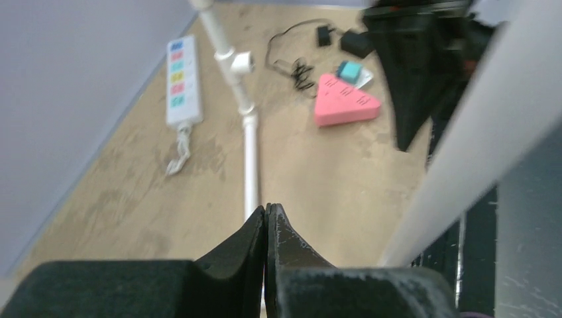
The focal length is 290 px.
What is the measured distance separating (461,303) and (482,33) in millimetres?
365

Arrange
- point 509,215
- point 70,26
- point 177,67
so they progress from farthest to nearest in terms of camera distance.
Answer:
point 177,67, point 70,26, point 509,215

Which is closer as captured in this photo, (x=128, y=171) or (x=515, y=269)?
(x=515, y=269)

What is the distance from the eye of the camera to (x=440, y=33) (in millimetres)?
217

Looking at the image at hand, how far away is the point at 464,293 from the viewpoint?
40.7cm

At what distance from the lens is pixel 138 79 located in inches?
30.32

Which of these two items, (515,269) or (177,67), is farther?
(177,67)

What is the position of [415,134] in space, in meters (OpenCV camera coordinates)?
(0.125, -0.026, 0.272)

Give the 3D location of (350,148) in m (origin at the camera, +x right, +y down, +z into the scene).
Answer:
(0.129, -0.027, 0.566)

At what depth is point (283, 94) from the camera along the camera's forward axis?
665 millimetres

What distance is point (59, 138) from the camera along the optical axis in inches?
24.30

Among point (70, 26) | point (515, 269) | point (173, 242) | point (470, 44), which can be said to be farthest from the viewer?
point (70, 26)

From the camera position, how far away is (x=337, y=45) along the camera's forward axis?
716 millimetres

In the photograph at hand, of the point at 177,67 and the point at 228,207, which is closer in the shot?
the point at 228,207

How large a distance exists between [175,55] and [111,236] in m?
0.48

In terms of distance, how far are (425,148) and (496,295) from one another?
259mm

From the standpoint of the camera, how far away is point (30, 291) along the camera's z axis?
3.6cm

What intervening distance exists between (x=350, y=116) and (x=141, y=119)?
0.51 meters

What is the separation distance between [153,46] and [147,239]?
21.51 inches

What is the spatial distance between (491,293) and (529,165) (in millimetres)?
232

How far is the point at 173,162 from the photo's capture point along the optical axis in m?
0.60

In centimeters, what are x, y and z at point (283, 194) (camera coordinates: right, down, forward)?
(-0.4, 6.2, 54.1)

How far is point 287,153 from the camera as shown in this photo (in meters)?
0.58
